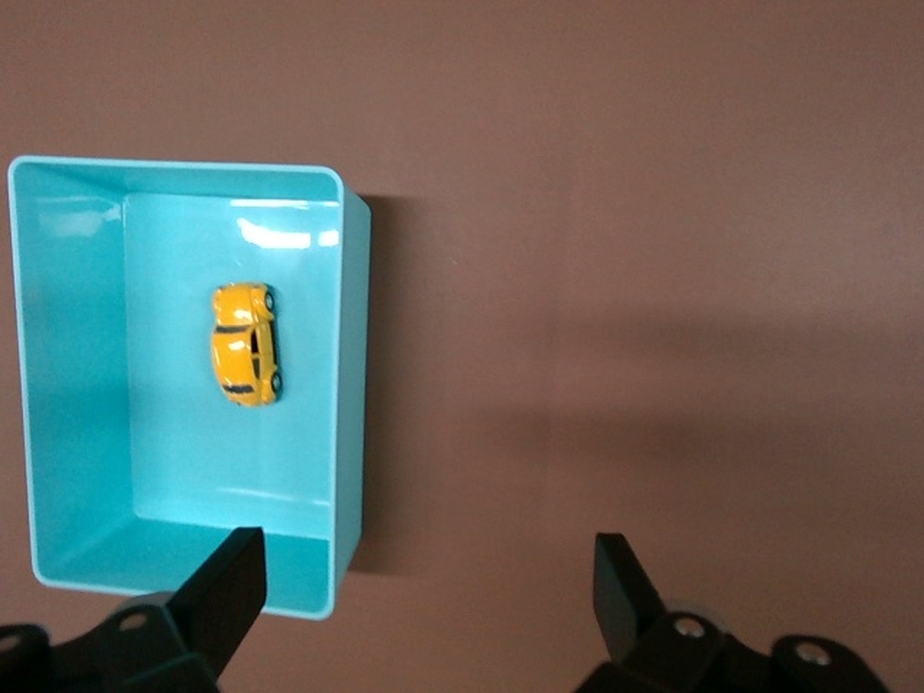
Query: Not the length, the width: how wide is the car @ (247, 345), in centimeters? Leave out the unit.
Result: 4.9
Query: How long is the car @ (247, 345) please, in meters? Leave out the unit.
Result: 0.101
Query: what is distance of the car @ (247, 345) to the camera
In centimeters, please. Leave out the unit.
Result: 45.1
